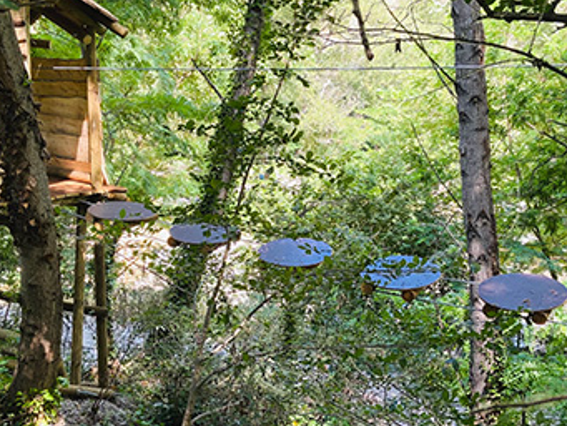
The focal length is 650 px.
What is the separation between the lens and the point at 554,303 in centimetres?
461

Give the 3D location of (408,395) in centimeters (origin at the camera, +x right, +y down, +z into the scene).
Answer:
(125, 182, 636)

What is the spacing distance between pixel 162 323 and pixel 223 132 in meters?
3.57

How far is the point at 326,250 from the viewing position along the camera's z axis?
5.29 m

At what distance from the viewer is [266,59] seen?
16.2 feet

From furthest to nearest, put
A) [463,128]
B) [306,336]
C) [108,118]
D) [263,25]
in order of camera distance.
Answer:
[108,118]
[306,336]
[463,128]
[263,25]

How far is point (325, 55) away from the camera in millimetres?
25708

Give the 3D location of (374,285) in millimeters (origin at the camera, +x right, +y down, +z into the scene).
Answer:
(730, 578, 5109)

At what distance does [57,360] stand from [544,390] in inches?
177

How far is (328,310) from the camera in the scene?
28.7 feet

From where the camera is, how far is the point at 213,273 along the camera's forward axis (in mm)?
5375

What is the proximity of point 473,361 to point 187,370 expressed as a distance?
3659 mm

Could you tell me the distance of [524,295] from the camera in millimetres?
4677

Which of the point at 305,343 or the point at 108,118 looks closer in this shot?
the point at 305,343

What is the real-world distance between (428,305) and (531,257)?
94.3 inches

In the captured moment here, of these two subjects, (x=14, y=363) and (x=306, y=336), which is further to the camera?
(x=306, y=336)

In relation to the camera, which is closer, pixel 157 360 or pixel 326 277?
pixel 326 277

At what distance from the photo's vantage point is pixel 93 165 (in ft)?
21.1

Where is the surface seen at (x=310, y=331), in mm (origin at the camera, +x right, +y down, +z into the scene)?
(358, 1588, 8554)

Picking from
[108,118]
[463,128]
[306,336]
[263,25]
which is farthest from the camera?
[108,118]

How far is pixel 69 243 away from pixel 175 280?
3205mm

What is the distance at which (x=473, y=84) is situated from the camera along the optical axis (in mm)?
5964

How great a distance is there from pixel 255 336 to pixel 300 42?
4.87 meters
